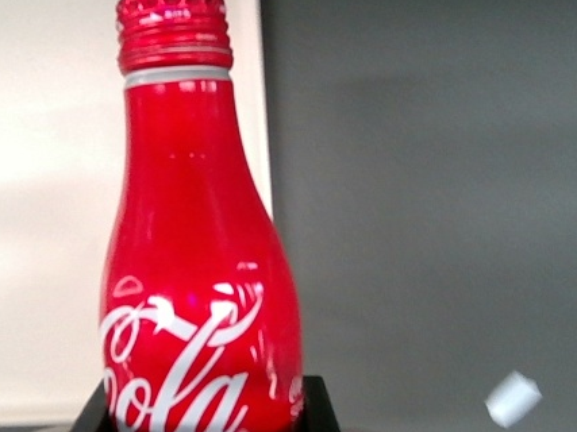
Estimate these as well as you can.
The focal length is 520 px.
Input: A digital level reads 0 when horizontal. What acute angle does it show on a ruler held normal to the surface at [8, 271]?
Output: ~88°
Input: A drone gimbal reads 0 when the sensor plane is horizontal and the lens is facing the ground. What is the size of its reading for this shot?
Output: ~11°
